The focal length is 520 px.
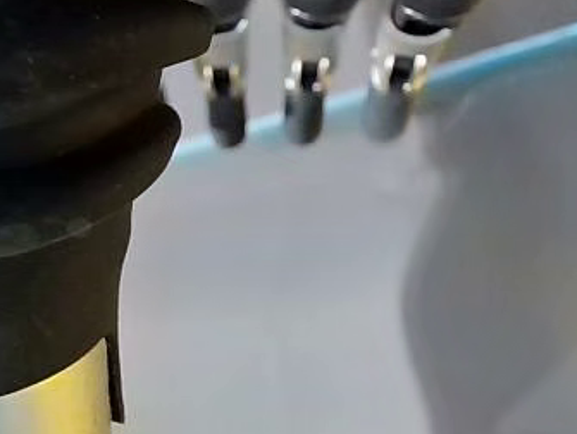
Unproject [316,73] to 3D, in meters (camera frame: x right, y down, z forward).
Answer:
(0.009, -0.049, 0.174)

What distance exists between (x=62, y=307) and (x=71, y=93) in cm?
4.2

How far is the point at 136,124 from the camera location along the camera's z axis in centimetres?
7.7

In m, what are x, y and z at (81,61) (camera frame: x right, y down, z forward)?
(-0.024, -0.018, 0.058)

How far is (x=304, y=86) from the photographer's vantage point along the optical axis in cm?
17.9

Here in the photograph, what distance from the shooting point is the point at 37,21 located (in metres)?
0.054

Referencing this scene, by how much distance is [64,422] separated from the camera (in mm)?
99

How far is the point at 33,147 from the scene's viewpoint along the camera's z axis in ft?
0.212

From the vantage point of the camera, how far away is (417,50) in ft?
0.494

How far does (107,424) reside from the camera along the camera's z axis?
111 mm

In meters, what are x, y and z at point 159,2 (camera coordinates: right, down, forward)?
(-0.017, -0.029, 0.067)

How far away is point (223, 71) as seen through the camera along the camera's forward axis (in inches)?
6.29

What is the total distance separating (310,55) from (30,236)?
0.120 metres

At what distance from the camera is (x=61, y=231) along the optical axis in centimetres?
6.9
